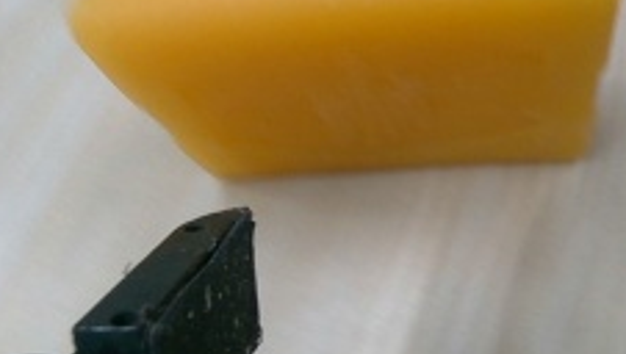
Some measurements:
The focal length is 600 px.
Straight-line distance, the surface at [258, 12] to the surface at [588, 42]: 0.07 metres.
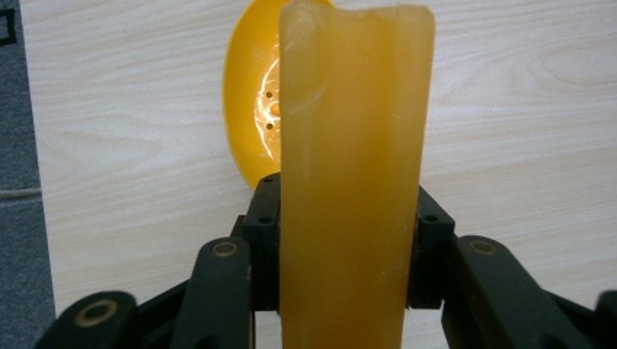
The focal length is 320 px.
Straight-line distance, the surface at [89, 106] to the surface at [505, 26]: 0.32 metres.
